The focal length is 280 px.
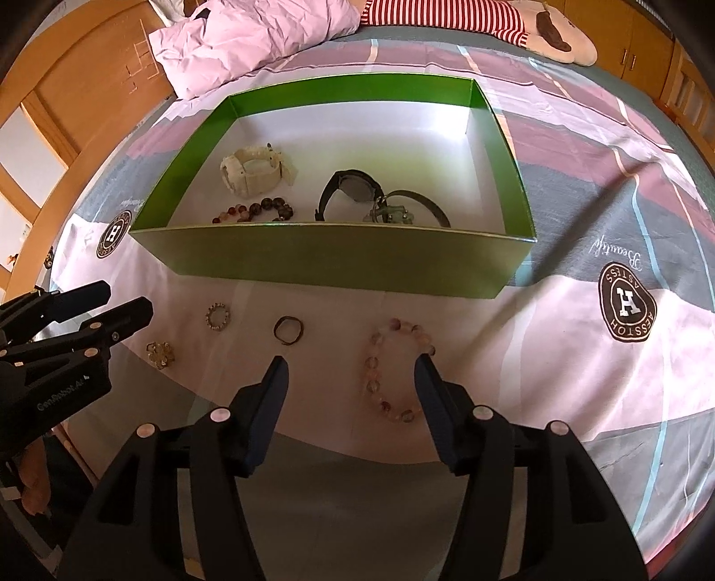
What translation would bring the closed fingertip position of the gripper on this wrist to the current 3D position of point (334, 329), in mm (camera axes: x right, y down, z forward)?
(-13, -11, 55)

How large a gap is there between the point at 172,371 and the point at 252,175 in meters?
0.185

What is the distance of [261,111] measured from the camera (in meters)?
0.260

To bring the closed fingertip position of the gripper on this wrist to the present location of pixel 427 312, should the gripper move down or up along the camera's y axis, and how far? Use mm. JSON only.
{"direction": "up", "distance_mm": 22}

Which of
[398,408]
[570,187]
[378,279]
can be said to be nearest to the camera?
[398,408]

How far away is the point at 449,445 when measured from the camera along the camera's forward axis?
0.067 metres

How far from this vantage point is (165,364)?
186mm

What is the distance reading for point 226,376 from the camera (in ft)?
0.586

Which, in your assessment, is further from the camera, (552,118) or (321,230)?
(552,118)

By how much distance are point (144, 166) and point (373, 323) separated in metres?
0.483

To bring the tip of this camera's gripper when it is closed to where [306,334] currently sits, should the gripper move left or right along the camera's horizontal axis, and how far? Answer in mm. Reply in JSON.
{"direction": "left", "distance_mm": 32}

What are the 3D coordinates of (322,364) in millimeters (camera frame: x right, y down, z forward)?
(-20, 48, 174)

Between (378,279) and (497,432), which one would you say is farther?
(378,279)

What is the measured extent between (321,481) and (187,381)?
12.6 centimetres

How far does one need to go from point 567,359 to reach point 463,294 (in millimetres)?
95

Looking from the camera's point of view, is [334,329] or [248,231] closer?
[248,231]

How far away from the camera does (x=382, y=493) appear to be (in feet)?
0.436

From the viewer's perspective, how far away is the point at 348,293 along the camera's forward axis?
7.62 inches

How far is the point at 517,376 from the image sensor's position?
0.496ft

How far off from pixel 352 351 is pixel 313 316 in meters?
0.037

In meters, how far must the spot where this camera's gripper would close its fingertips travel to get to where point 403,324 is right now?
0.061

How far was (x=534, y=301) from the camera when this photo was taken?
0.159m

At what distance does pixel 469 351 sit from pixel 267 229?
0.143m

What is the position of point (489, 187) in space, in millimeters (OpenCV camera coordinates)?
(108, -82, 189)

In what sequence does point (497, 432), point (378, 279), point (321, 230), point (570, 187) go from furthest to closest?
point (570, 187), point (378, 279), point (321, 230), point (497, 432)

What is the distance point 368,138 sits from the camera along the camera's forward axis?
26.5cm

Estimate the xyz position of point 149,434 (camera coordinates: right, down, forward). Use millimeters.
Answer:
(-62, 43, 58)
